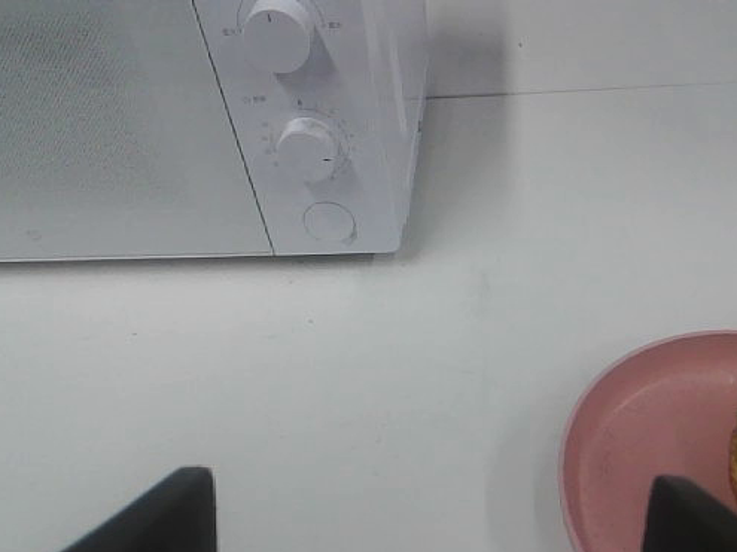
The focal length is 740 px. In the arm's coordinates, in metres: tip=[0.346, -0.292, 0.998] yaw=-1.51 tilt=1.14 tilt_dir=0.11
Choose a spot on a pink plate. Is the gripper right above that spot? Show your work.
Pink plate: pixel (658, 415)
Spot straight below the gripper: below the picture
Gap right in the picture ≈ 0.110 m
Gap up in the picture ≈ 0.195 m
Picture right, in the arm's axes = (cos(yaw), sin(yaw)) = (cos(-1.51), sin(-1.51)) = (0.061, -0.998)
Picture up, in the arm's axes = (-sin(yaw), cos(yaw)) = (0.998, 0.061)
Move = gap right × picture right + gap up × picture up = 0.110 × (0.061, -0.998) + 0.195 × (0.998, 0.061) = (0.201, -0.098) m
New position = tip + move = (0.346, -0.292) + (0.201, -0.098) = (0.547, -0.390) m
Distance to move = √(0.201² + (-0.098)²) = 0.224 m
Lined up (within 0.02 m)? 0.224 ≥ 0.02, so no
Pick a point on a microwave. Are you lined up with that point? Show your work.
Microwave: pixel (131, 127)
Spot straight below the gripper: below the picture
Gap right in the picture ≈ -0.192 m
Gap up in the picture ≈ 0.349 m
Picture right, in the arm's axes = (cos(yaw), sin(yaw)) = (cos(-1.51), sin(-1.51)) = (0.061, -0.998)
Picture up, in the arm's axes = (-sin(yaw), cos(yaw)) = (0.998, 0.061)
Move = gap right × picture right + gap up × picture up = -0.192 × (0.061, -0.998) + 0.349 × (0.998, 0.061) = (0.337, 0.213) m
New position = tip + move = (0.346, -0.292) + (0.337, 0.213) = (0.683, -0.079) m
Distance to move = √(0.337² + 0.213²) = 0.399 m
Lined up (within 0.02 m)? 0.399 ≥ 0.02, so no
